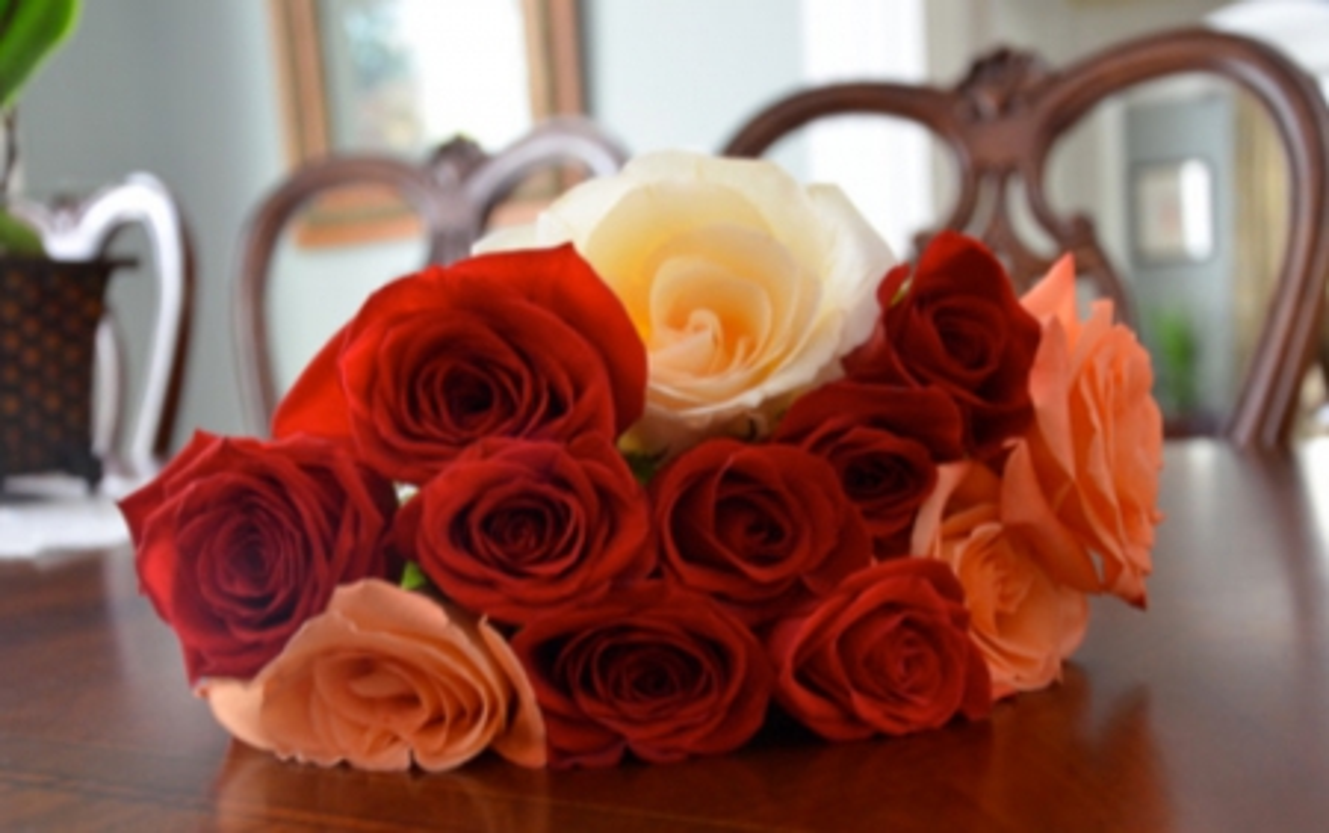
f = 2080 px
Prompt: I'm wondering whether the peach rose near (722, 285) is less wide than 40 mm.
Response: No.

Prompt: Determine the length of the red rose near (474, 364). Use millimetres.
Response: ~96 mm.

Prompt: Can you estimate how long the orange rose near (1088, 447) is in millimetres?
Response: ~94 mm.

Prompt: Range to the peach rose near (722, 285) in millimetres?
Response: ~573 mm.

